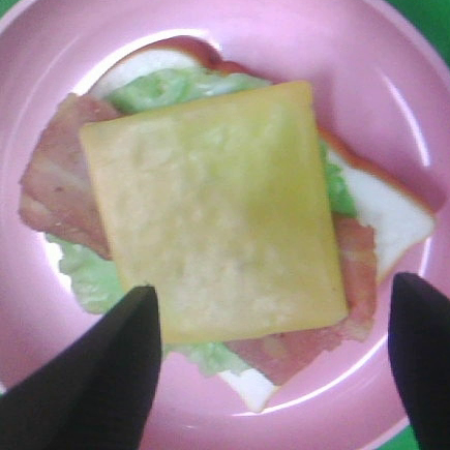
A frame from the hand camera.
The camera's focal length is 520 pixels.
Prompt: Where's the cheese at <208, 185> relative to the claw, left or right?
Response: left

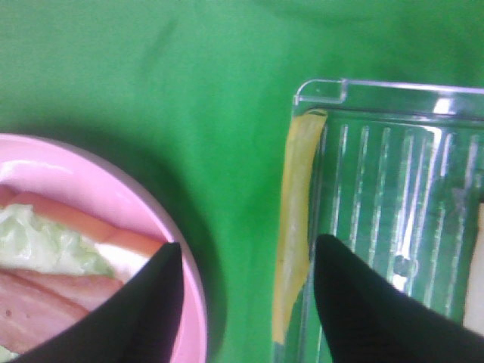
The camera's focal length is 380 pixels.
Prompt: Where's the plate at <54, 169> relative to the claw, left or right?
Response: left

